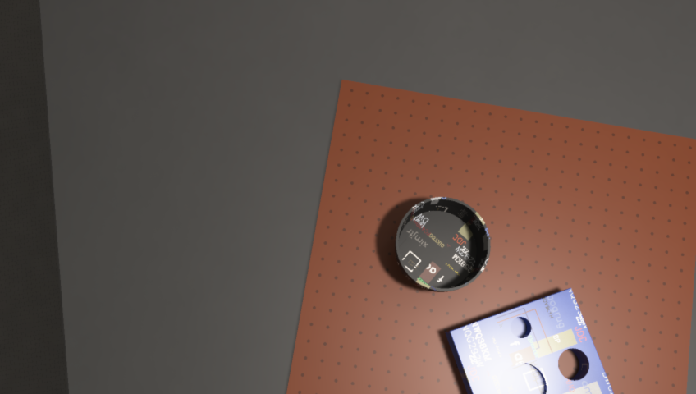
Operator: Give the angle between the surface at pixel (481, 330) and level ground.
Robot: About 0°.
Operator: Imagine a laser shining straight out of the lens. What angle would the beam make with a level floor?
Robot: About 78°.
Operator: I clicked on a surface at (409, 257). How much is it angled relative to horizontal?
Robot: About 0°.
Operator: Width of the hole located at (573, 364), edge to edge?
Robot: About 3 centimeters.
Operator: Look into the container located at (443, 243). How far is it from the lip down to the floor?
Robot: About 4 centimeters.
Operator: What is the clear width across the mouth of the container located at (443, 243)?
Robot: About 8 centimeters.
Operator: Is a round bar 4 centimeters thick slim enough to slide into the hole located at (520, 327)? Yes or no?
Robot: No.
